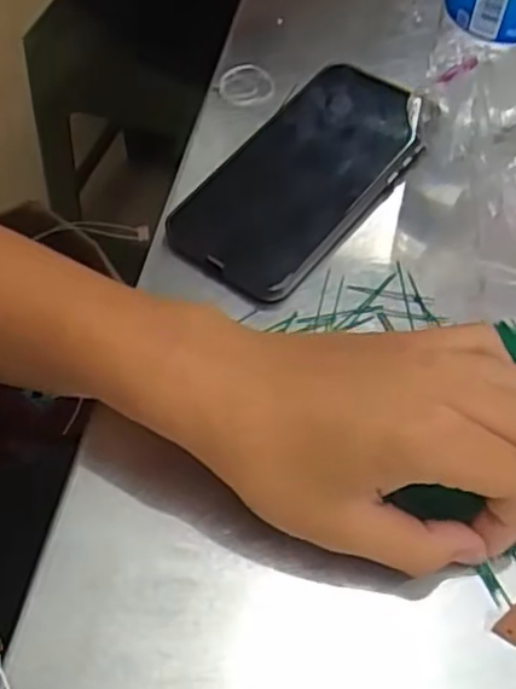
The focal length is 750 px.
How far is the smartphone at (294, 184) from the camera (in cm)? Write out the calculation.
Edge pixels: (210, 276), (401, 87)
Physical span parallel to the image plane: about 14.8 cm
Apparent span = sqrt((401 - 210)^2 + (276 - 87)^2) = 269 px
Distance = focal length * physical span / apparent span = 750 * 14.8 / 269 = 41.3 cm
